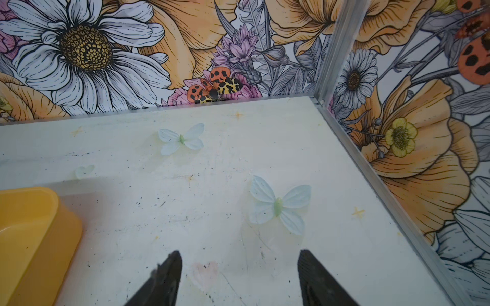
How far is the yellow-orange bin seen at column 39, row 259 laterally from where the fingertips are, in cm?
left 21.2
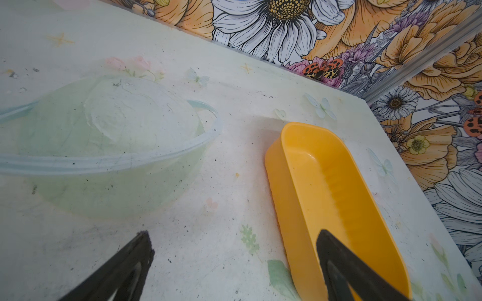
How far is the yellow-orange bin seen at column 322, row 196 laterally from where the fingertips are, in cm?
right 16.9
